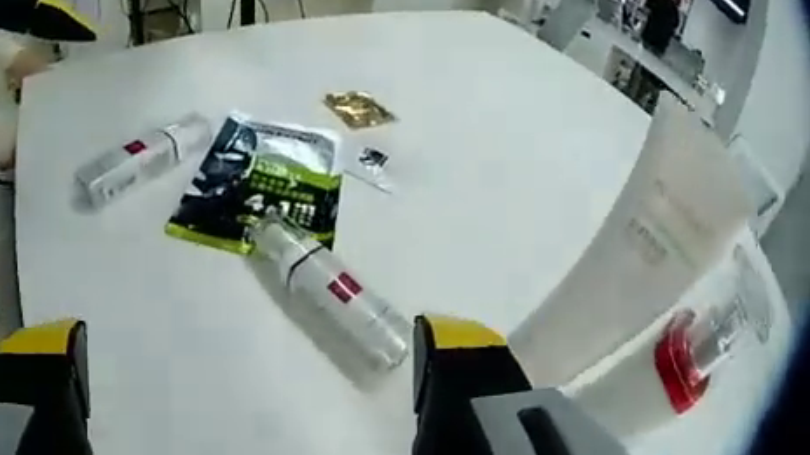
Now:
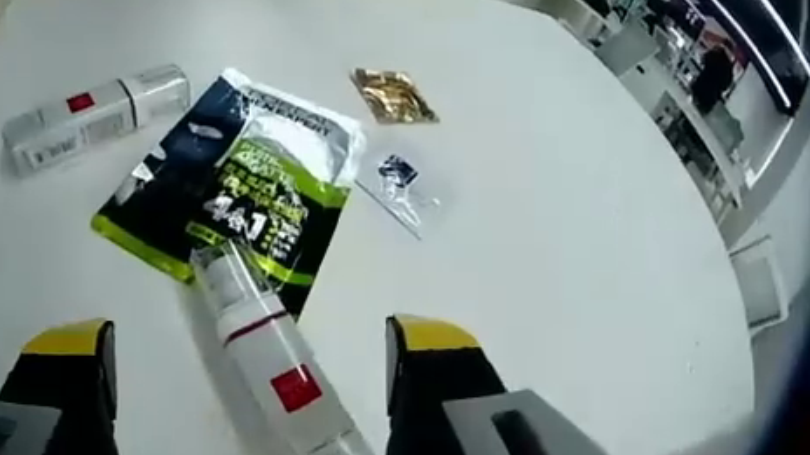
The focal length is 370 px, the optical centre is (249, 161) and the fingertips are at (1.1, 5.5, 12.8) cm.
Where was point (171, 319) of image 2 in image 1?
[242, 279]
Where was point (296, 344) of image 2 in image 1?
[335, 262]
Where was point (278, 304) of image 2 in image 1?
[316, 243]
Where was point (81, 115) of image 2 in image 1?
[138, 156]
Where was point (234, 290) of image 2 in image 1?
[286, 240]
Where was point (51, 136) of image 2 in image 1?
[119, 174]
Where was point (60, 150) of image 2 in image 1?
[125, 185]
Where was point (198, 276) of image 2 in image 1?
[257, 242]
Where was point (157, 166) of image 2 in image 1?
[202, 185]
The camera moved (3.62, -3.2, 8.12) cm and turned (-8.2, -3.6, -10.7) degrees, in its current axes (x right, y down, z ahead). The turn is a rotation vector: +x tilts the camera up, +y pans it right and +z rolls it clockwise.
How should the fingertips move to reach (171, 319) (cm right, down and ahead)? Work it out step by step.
In image 1: (242, 279)
Lens distortion: too large to triangulate
Depth ≈ 15.9 cm
Right of the camera ≈ -3.6 cm
Down from the camera ≈ 7.4 cm
From the fingertips = (right, down, depth) - fingertips = (-3.6, 7.4, 15.9) - (1.1, 5.5, 12.8) = (-4.7, 1.9, 3.1) cm
Between the fingers? no
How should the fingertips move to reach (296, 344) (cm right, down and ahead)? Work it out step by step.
In image 1: (335, 262)
Lens distortion: too large to triangulate
Depth ≈ 13.0 cm
Right of the camera ≈ 1.8 cm
Down from the camera ≈ 7.1 cm
From the fingertips = (right, down, depth) - fingertips = (1.8, 7.1, 13.0) - (1.1, 5.5, 12.8) = (0.7, 1.6, 0.2) cm
Between the fingers? maybe
